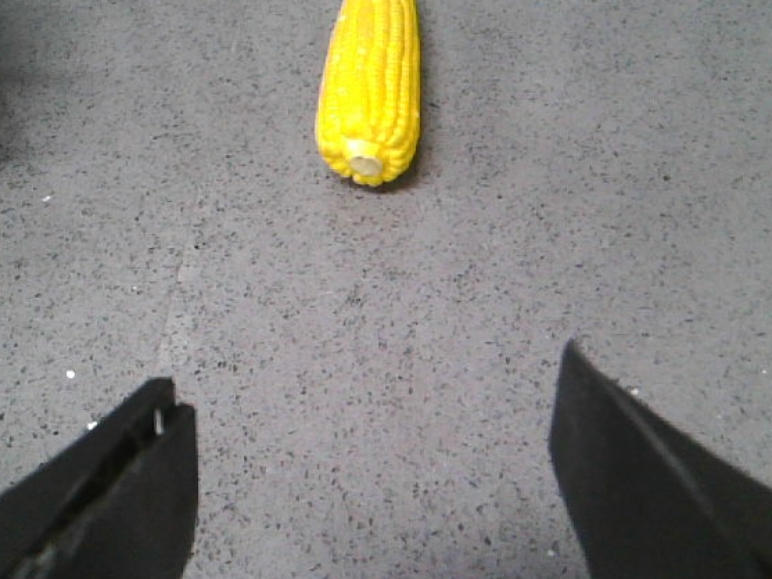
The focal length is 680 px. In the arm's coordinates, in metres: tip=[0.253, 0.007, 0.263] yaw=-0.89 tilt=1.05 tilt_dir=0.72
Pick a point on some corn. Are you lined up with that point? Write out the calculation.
Corn: at (367, 105)
Spot straight below the gripper: below the image
Offset right in the image ≈ -0.005 m
Offset up in the image ≈ 0.205 m
Image right, in the arm's axes = (cos(yaw), sin(yaw)) = (cos(-0.89), sin(-0.89)) = (0.629, -0.777)
Image up, in the arm's axes = (-sin(yaw), cos(yaw)) = (0.777, 0.629)
Move = offset right × image right + offset up × image up = -0.005 × (0.629, -0.777) + 0.205 × (0.777, 0.629) = (0.156, 0.133) m
Goal = tip + move = (0.253, 0.007) + (0.156, 0.133) = (0.409, 0.140) m
Length of the move = √(0.156² + 0.133²) = 0.205 m
Lined up (within 0.02 m)? 0.205 ≥ 0.02, so no
